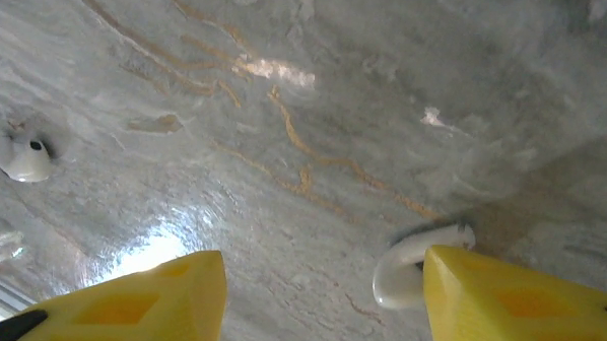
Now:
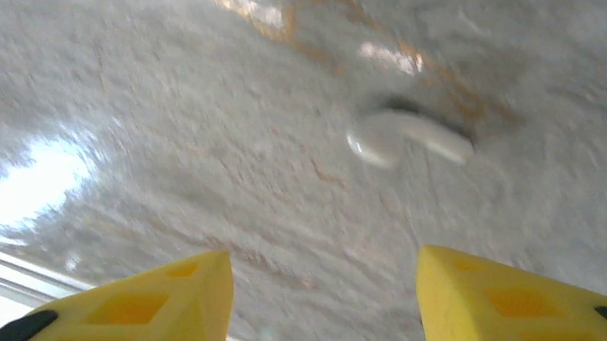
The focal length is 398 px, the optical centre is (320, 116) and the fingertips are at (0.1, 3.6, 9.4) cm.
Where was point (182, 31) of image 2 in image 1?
[223, 183]
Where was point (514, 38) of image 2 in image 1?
[513, 198]
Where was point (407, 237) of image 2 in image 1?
out of view
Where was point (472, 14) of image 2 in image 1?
[466, 178]
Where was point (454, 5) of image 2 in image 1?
[447, 169]
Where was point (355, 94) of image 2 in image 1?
[373, 241]
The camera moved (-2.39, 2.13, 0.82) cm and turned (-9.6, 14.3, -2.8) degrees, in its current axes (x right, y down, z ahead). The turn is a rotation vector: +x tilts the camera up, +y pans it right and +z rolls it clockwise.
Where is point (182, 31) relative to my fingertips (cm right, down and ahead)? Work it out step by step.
In image 1: (223, 183)
Lens distortion: small
Corrected for the turn = (223, 183) rotated by (9.6, -14.3, 2.8) degrees = (109, 111)
Shift in y = 111 − 31 = 80 px
Pixels from centre = 111 − 116 = -5 px
Depth = (focal length × move down − pixels from centre × move ahead) / shift = (398 × 2.13 − (-5) × 0.82) / 80 = (847.74 − (-4.1)) / 80 = 851.84 / 80 = 10.6 cm
Right of the camera = (x − centre x) × depth / focal length = (182 − 320) × 10.6 / 398 = -3.7 cm
Down from the camera = (y − centre y) × depth / focal length = (31 − 116) × 10.6 / 398 = -2.3 cm
Offset = (right, down, depth) − fingertips = (-3.7, -2.3, 10.6) − (0.1, 3.6, 9.4) = (-3.8, -5.9, 1.2) cm
Would the fingertips close on that exact spot? no
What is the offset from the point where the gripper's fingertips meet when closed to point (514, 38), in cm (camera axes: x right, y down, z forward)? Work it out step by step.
In image 1: (513, 198)
Lens distortion: small
Corrected for the turn = (513, 198) rotated by (9.6, -14.3, 2.8) degrees = (397, 132)
Shift in x = 397 − 514 = -117 px
Pixels from centre = 397 − 320 = 77 px
Depth = (focal length × move right − pixels from centre × move ahead) / shift = (398 × (-2.39) − 77 × 0.82) / (-117) = (-951.22 − 63.14) / (-117) = -1014.36 / (-117) = 8.7 cm
Right of the camera = (x − centre x) × depth / focal length = (514 − 320) × 8.7 / 398 = 4.2 cm
Down from the camera = (y − centre y) × depth / focal length = (38 − 116) × 8.7 / 398 = -1.7 cm
Offset = (right, down, depth) − fingertips = (4.2, -1.7, 8.7) − (0.1, 3.6, 9.4) = (4.1, -5.3, -0.7) cm
Would the fingertips close on that exact spot? no
